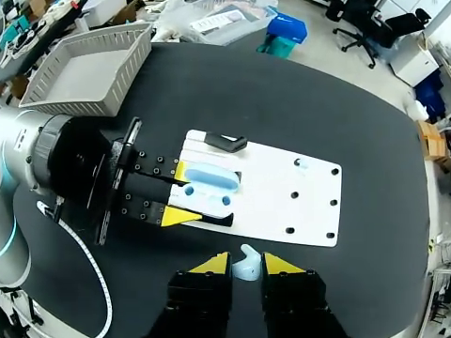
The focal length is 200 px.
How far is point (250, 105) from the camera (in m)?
0.375
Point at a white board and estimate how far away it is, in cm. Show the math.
Pixel: (267, 211)
Edge pixels: (250, 237), (268, 147)
Span in pixels = √((268 - 250)² + (237 - 147)²) = 92 px
Actual span ≈ 15.8 cm
Depth = focal length · actual span / span in pixels = 200 · 15.8 / 92 = 34.3 cm
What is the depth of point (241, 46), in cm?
64.4
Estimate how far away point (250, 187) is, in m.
0.323
